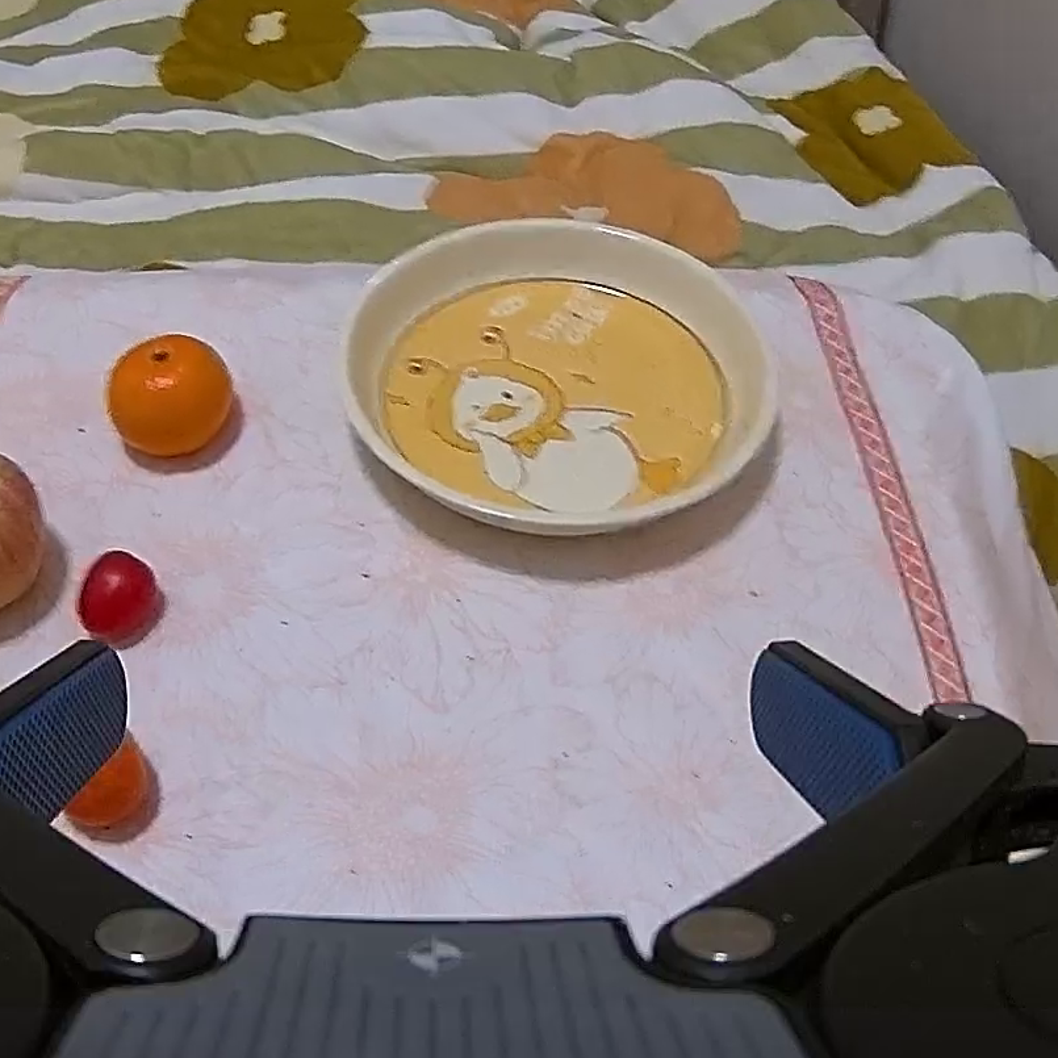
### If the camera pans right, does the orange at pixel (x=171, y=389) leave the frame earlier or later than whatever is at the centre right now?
earlier

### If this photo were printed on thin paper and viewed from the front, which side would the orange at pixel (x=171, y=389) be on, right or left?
left

